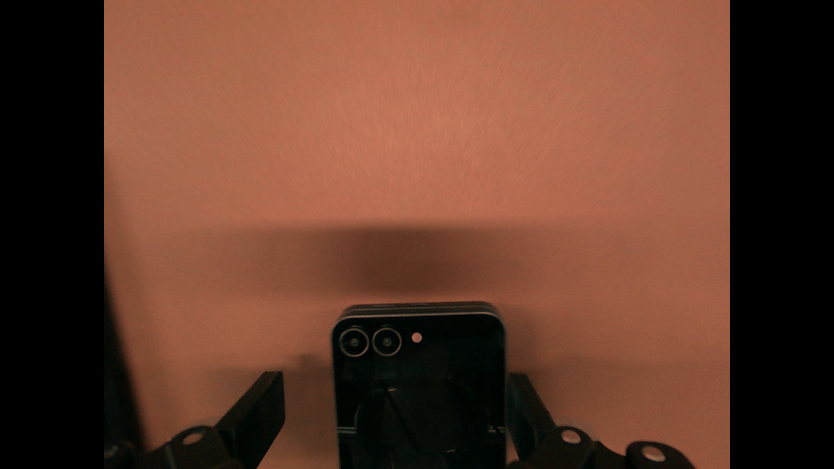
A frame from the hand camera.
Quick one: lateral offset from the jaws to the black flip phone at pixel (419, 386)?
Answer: 1.0 centimetres to the right.
